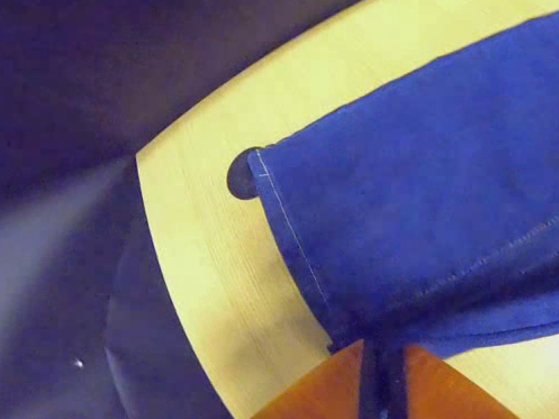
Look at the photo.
Need depth of the surface at (399, 226) from the camera. (Unit: millimeters)
Maybe 250 mm.
Need depth of the jeans at pixel (551, 154) from the camera. (Unit: millimeters)
Maybe 199 mm.
Need depth of the wooden table at pixel (191, 221) from the camera. (Unit: millimeters)
Maybe 362 mm.
Need depth of the surface at (129, 62) from the camera. (Unit: millimeters)
Maybe 287 mm.
